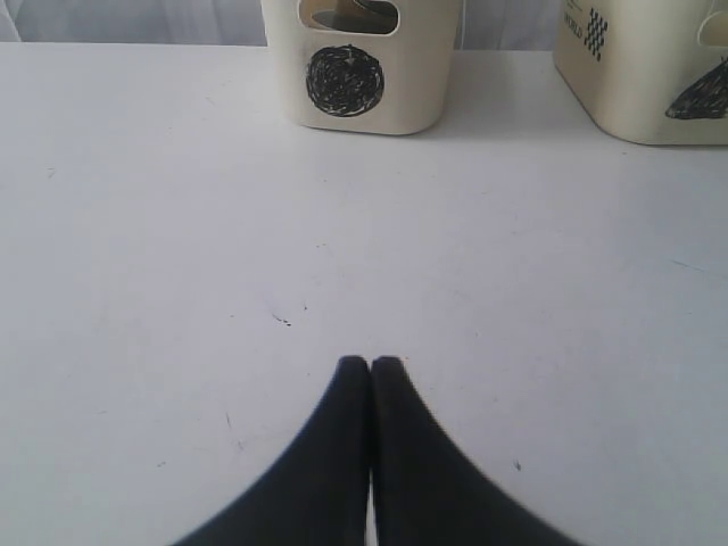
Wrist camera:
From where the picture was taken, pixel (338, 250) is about 15.0in away.
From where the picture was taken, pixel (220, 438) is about 10.5in away.
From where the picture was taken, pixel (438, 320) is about 13.0in away.
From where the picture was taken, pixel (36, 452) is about 10.2in away.
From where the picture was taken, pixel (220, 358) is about 12.0in away.
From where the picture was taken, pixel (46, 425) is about 10.7in away.
